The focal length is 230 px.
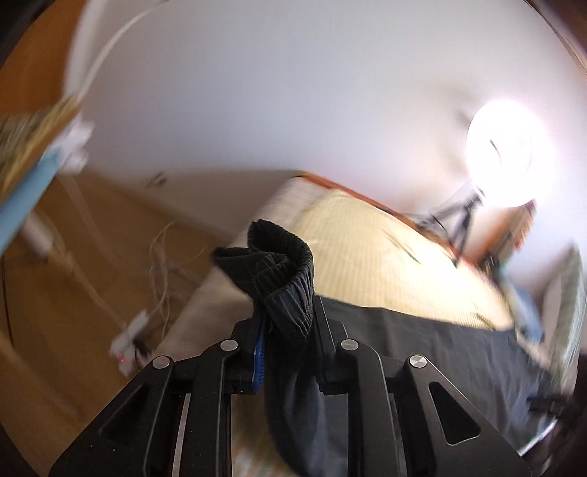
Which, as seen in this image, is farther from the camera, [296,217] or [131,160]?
[131,160]

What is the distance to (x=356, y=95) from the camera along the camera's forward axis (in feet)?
1.50

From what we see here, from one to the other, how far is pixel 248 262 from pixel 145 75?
81.8 cm

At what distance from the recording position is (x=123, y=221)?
2.066 feet

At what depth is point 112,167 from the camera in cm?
70.4

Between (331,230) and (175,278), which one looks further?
(175,278)

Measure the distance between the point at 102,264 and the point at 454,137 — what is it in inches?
40.98

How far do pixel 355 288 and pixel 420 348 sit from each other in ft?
0.42

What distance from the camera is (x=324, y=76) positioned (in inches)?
17.60

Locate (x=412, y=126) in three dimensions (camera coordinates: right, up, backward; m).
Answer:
(0.304, 0.296, -0.467)

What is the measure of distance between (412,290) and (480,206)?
44.4 cm

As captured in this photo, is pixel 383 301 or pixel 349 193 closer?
pixel 383 301

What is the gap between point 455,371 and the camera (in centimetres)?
23.2

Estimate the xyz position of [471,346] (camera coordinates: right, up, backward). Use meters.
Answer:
(0.317, -0.185, -0.279)

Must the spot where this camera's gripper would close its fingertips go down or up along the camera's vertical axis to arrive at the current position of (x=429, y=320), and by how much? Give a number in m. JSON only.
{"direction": "down", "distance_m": 0.088}

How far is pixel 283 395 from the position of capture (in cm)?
10.3

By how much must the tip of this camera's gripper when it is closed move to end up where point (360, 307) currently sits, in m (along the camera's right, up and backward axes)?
(0.086, -0.049, -0.146)

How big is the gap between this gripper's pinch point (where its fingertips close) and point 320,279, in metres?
0.16

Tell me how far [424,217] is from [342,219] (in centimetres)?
31.2

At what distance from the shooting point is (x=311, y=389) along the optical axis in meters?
0.11

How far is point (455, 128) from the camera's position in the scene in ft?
1.42

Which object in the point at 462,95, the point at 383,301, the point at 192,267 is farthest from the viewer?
the point at 192,267

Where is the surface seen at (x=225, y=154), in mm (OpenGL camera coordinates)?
(-201, 259, -610)

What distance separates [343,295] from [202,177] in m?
0.59

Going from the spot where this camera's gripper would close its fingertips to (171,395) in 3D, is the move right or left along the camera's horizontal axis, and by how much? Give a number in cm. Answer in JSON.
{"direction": "left", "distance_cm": 4.2}

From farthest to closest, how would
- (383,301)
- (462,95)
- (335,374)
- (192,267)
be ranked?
(192,267) > (462,95) > (383,301) > (335,374)

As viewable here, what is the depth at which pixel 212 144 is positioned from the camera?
0.60 metres
